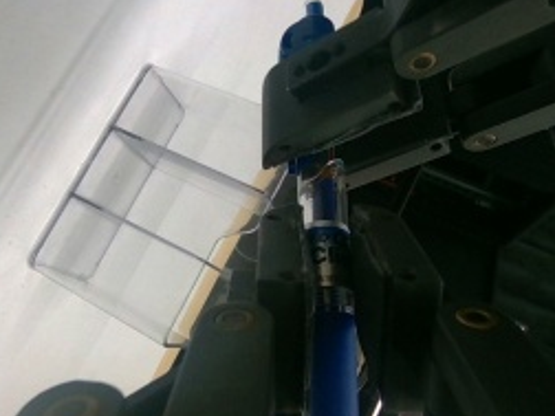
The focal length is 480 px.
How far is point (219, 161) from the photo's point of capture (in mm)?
237

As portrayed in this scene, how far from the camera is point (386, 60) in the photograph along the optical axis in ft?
0.32

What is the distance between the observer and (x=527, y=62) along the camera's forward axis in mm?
111

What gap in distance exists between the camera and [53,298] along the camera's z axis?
27.4 cm

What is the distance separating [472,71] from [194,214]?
150mm

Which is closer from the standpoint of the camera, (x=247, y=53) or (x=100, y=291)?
(x=100, y=291)

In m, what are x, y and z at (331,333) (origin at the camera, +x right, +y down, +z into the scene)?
(0.010, 0.022, 0.084)

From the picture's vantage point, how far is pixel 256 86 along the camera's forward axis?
15.95 inches

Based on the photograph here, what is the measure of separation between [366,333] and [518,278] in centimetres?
267.3

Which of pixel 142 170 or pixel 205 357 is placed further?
pixel 142 170

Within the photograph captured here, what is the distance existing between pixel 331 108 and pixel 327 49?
0.01m

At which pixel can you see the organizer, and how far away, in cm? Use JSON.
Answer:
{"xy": [137, 212], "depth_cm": 23.7}

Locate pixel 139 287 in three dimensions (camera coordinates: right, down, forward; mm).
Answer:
(-65, 38, 226)

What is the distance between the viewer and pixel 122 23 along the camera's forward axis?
0.24 meters

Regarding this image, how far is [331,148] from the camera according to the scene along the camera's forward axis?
0.348 ft

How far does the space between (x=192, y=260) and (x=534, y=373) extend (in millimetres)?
181

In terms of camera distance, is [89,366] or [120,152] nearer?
[120,152]

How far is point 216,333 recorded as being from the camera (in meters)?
0.07
